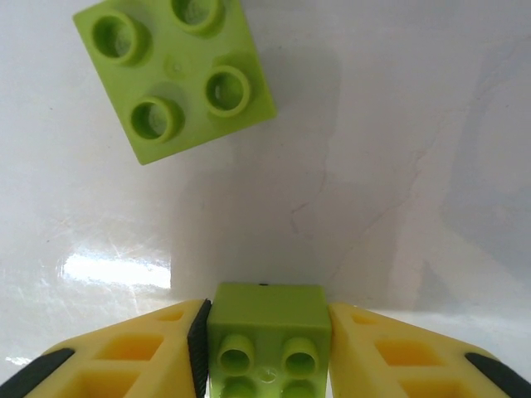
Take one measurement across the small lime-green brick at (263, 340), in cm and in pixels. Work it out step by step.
Actual size ≈ 3.1 cm
Edge pixels: (207, 340), (330, 340)
Size in pixels = 330 - 207 = 123 px
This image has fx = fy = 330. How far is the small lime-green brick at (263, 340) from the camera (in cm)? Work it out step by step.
Depth = focal length × actual size / size in pixels = 330 × 3.1 / 123 = 8.3 cm
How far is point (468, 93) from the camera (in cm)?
8.1
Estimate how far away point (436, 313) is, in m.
0.10
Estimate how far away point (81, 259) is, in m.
0.10
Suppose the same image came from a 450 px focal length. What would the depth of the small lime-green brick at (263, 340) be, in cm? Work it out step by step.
Depth = focal length × actual size / size in pixels = 450 × 3.1 / 123 = 11.3 cm
